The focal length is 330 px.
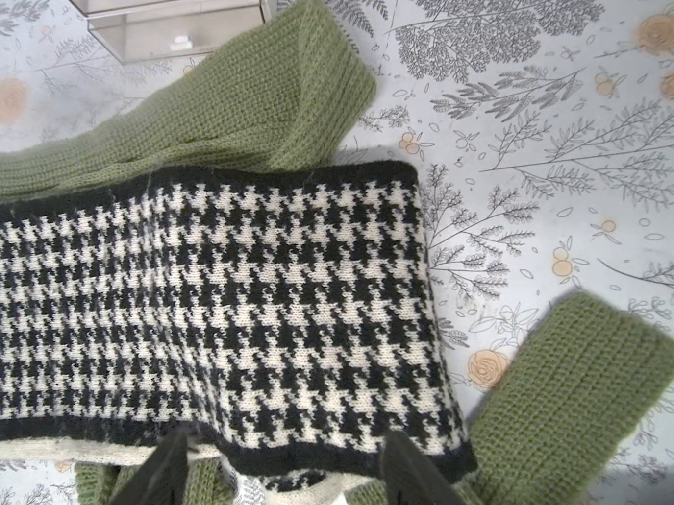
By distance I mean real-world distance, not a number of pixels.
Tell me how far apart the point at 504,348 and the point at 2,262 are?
42.9cm

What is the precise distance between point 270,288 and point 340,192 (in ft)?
0.272

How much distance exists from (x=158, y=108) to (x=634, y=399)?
427 millimetres

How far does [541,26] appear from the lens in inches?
11.53

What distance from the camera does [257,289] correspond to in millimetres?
218

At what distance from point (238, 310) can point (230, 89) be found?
19.0 cm

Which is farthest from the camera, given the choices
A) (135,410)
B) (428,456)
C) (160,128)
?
(160,128)

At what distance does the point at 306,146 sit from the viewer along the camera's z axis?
0.259 metres

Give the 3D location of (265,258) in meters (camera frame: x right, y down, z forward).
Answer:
(-0.050, 0.004, 0.223)

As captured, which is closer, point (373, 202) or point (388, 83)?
point (373, 202)

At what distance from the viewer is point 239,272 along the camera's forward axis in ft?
0.714

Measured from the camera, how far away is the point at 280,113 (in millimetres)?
281

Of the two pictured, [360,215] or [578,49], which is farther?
[578,49]

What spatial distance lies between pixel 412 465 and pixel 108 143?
34.1 centimetres

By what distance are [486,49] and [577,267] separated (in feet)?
0.567

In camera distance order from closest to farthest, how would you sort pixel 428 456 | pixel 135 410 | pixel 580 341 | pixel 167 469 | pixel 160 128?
1. pixel 167 469
2. pixel 428 456
3. pixel 135 410
4. pixel 580 341
5. pixel 160 128

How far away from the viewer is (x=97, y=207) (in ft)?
0.824

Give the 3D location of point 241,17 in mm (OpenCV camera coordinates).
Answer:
(-79, -179, 265)

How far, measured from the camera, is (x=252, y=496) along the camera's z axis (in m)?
0.255

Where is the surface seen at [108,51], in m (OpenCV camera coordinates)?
(-0.227, -0.187, 0.300)

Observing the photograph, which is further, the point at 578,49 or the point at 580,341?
the point at 578,49

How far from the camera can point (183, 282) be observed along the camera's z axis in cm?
21.1

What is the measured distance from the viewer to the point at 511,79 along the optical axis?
28.9cm
